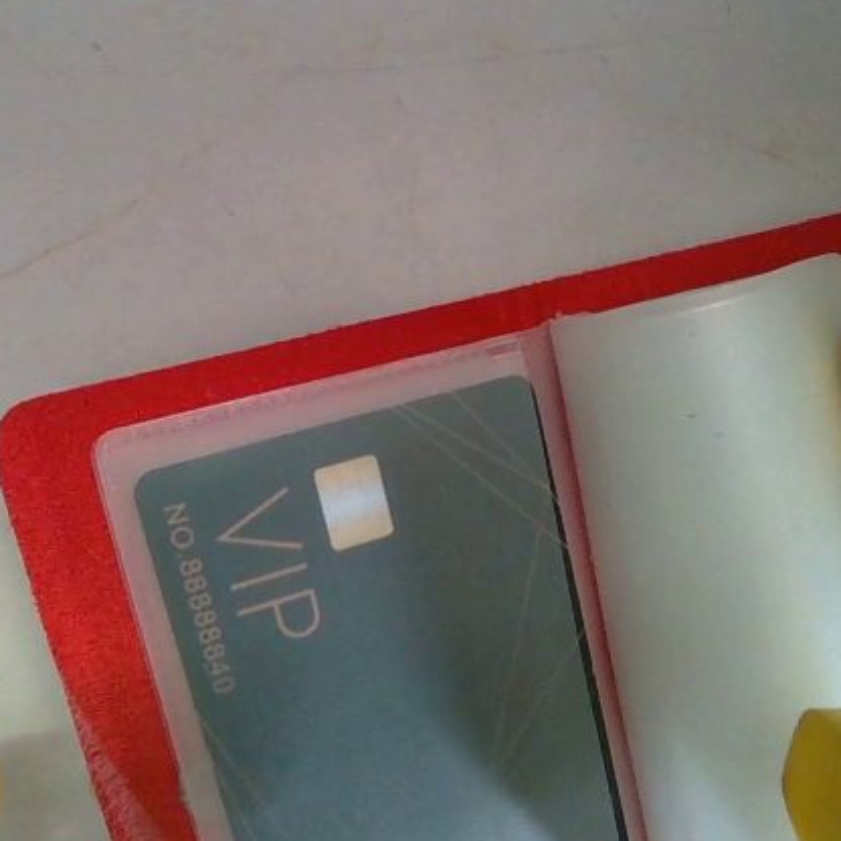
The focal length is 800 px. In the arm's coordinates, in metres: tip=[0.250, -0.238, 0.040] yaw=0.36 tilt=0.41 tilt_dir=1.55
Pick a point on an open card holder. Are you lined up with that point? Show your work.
Open card holder: pixel (51, 583)
Going straight down, the gripper lands at: (372, 716)
Error right in the picture ~ -0.040 m
Error up in the picture ~ 0.019 m
Picture right, in the arm's axes = (cos(yaw), sin(yaw)) = (cos(0.36), sin(0.36)) = (0.936, 0.352)
Picture up, in the arm's axes = (-sin(yaw), cos(yaw)) = (-0.352, 0.936)
Move = error right * picture right + error up * picture up = -0.040 * (0.936, 0.352) + 0.019 * (-0.352, 0.936) = (-0.044, 0.004) m
New position = tip + move = (0.250, -0.238) + (-0.044, 0.004) = (0.206, -0.234) m
Distance to move = sqrt((-0.044)**2 + 0.004**2) = 0.044 m
Lined up (within 0.02 m)? 0.044 >= 0.02, so no
